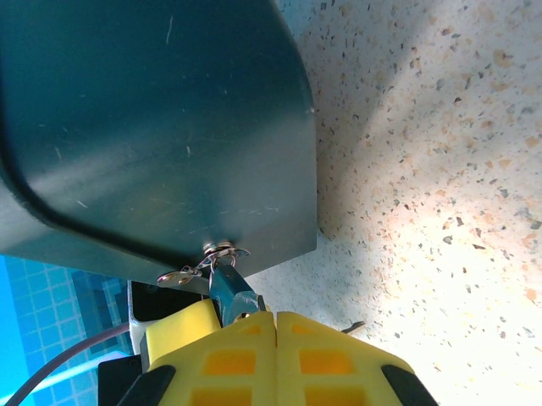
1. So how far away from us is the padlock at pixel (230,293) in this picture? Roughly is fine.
12 centimeters
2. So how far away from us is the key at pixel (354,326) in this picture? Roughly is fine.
20 centimeters
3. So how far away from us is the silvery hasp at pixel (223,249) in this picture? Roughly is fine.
13 centimeters
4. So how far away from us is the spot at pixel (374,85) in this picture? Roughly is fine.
13 centimeters
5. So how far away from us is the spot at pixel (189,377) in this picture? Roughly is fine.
6 centimeters
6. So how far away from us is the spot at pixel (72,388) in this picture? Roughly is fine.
64 centimeters
